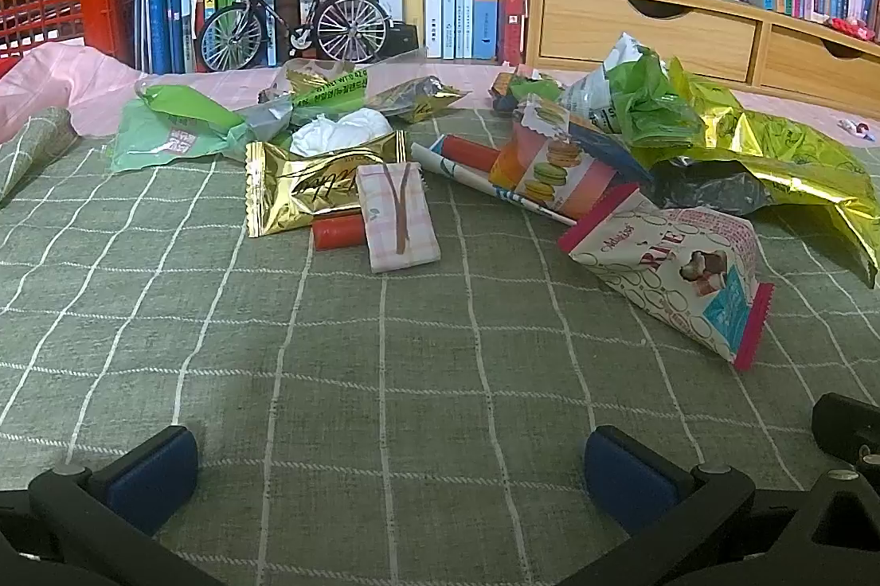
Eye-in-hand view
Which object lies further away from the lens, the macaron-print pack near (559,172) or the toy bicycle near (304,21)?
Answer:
It would be the toy bicycle.
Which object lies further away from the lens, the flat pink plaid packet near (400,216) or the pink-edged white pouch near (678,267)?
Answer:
It would be the flat pink plaid packet.
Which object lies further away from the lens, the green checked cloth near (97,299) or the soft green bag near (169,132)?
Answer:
It would be the soft green bag.
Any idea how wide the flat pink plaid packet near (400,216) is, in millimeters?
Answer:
About 25 millimeters.
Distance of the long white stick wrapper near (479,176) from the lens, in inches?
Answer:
It's 10.3 inches away.
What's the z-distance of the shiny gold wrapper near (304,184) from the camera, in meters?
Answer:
Somewhere near 0.237 meters.
